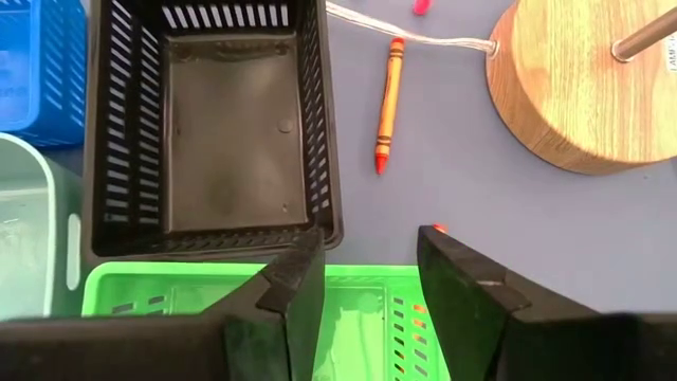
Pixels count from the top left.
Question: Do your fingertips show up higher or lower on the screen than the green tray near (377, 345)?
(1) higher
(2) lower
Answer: (1)

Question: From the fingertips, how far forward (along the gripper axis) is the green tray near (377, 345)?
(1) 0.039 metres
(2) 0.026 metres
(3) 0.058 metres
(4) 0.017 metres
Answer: (3)

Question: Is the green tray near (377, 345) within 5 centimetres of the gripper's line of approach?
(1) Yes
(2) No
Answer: (2)

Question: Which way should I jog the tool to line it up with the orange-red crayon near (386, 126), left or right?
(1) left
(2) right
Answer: (2)

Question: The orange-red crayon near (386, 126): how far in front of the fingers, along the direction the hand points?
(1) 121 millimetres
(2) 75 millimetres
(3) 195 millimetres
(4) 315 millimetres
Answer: (1)

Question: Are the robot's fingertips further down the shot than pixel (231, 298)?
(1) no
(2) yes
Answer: (1)

